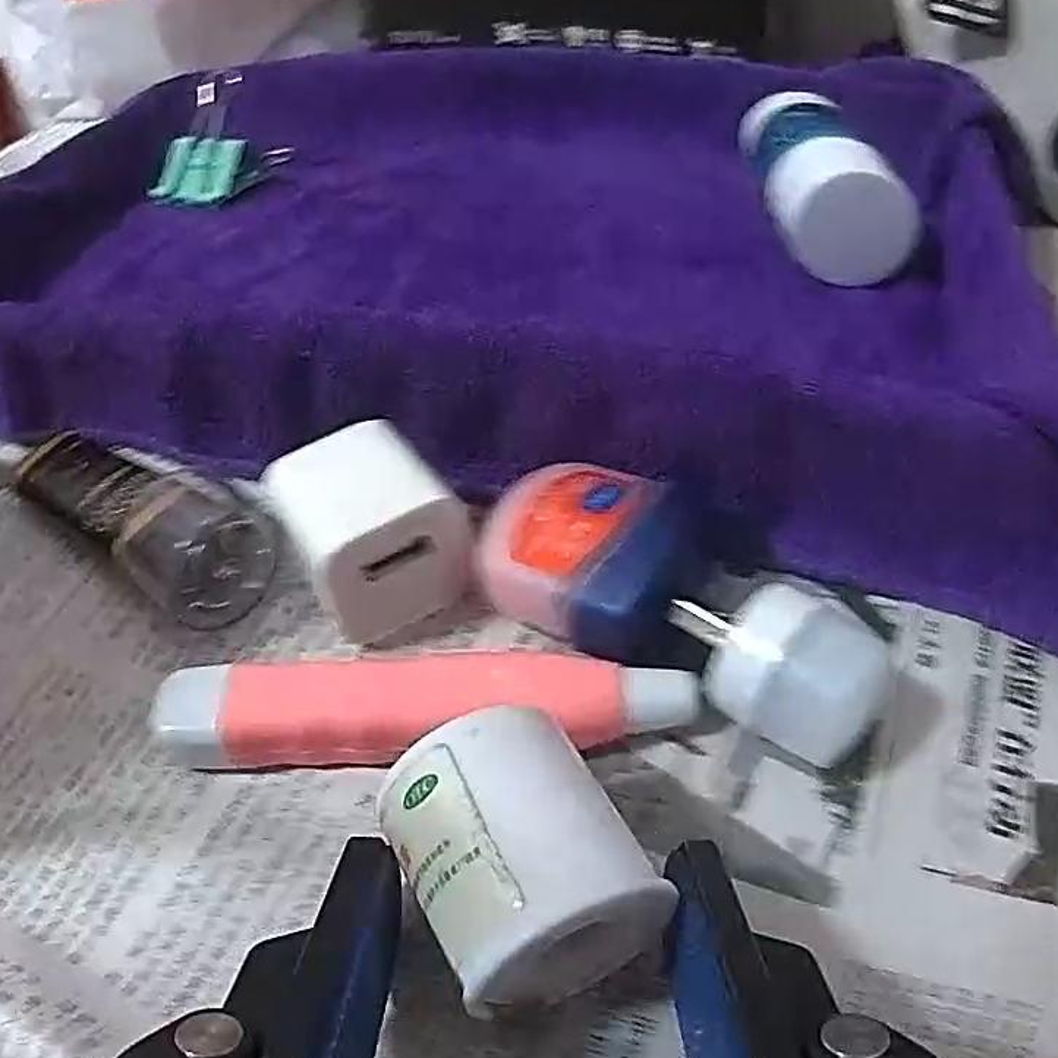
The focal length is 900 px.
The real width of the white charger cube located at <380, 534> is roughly 27 mm.
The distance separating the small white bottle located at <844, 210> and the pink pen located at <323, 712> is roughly 179 mm.
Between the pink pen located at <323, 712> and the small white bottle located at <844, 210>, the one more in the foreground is the pink pen.
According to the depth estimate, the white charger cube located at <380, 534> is 146 mm from the camera.
